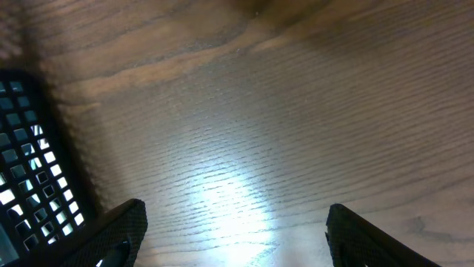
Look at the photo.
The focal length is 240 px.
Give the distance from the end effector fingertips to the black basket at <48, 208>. 17.4 centimeters from the fingertips.
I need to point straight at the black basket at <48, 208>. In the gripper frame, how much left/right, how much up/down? Go 14.6 centimeters left and 6.0 centimeters down.
